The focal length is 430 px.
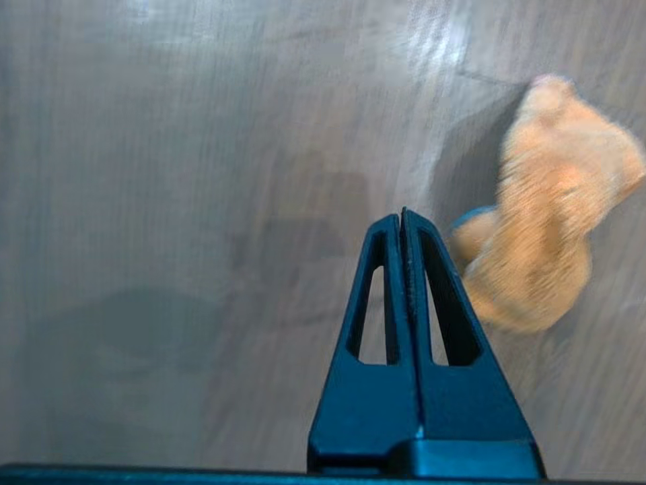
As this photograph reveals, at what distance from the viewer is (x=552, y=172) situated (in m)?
0.212

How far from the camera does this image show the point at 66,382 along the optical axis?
0.325 meters

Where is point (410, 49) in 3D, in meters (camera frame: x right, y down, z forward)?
(0.055, -0.122, 0.267)

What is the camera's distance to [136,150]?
0.289 meters

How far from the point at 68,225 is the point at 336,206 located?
0.178 meters

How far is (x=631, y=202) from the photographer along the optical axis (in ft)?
0.918

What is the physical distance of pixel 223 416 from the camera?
324 mm

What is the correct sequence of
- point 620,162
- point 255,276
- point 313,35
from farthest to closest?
point 255,276, point 313,35, point 620,162

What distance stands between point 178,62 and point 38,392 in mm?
253

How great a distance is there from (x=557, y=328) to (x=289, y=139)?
232 mm

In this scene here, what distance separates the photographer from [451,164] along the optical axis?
27.9 cm

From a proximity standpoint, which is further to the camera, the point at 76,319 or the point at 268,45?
the point at 76,319

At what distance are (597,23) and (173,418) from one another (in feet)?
1.306

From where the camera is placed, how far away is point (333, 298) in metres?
0.303

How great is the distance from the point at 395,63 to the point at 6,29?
0.238m

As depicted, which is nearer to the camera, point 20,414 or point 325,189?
point 325,189

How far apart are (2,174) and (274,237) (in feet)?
0.585

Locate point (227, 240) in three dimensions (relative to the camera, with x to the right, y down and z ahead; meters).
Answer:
(-0.064, -0.002, 0.297)

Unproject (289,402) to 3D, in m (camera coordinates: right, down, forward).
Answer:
(-0.025, 0.116, 0.319)

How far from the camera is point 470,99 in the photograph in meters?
0.271

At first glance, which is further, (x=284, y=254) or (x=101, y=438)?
(x=101, y=438)

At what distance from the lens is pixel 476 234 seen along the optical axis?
0.261 m

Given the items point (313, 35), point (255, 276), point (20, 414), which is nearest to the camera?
point (313, 35)
